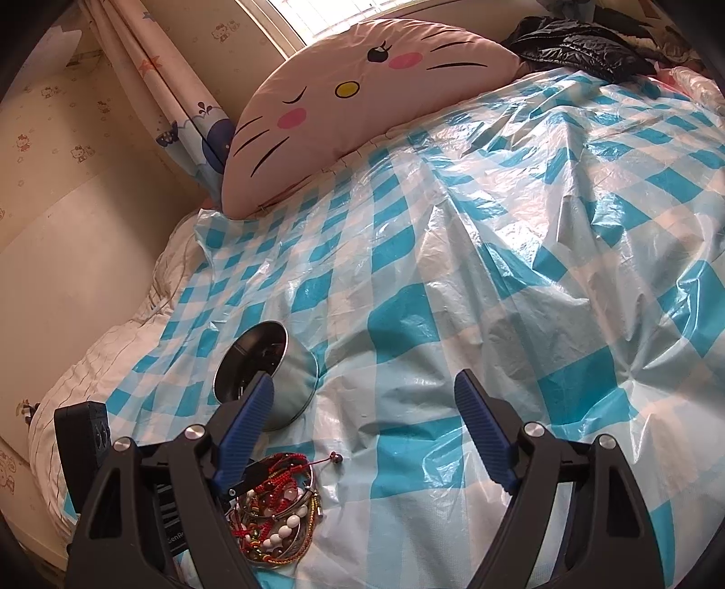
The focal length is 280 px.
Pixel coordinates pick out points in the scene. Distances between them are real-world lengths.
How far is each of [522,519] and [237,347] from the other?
29.0 centimetres

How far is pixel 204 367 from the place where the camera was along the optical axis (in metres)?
0.369

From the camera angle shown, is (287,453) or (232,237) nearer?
(287,453)

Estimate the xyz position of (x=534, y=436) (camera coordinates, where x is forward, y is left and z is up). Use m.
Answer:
(0.066, -0.051, -0.040)

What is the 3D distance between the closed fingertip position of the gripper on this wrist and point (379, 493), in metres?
0.070

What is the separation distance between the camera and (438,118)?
586mm

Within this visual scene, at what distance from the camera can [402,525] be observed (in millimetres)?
107

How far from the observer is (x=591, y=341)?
0.119 meters

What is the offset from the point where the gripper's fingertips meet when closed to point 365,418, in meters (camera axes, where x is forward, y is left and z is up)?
(0.057, 0.000, -0.045)

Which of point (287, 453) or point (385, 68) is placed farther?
point (385, 68)

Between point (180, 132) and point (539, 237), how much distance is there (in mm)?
1114

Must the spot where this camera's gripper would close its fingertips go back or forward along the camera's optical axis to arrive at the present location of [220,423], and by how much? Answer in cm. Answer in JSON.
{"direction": "back", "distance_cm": 5.3}

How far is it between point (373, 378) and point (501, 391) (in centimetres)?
9.4

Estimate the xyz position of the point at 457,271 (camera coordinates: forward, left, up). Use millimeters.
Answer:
(210, -74, 26)

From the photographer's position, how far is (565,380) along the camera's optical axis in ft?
0.396

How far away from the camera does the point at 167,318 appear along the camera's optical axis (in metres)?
0.577

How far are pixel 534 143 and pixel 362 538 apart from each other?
1.530 ft

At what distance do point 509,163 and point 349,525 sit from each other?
0.437m

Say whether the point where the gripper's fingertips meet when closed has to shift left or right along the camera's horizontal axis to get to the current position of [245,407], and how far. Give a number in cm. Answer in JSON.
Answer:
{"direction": "left", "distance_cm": 4.3}

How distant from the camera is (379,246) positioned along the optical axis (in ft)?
1.052

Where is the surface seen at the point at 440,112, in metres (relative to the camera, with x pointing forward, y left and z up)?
(0.611, -0.208, 0.523)

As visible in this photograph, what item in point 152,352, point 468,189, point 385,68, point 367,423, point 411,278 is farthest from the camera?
point 385,68

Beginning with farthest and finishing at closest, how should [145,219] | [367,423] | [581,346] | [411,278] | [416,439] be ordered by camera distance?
1. [145,219]
2. [411,278]
3. [367,423]
4. [416,439]
5. [581,346]

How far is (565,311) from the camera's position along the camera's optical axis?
0.436 feet

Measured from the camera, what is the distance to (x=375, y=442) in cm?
17.0

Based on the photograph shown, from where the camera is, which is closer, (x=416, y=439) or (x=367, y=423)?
(x=416, y=439)

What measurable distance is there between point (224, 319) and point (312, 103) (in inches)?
26.70
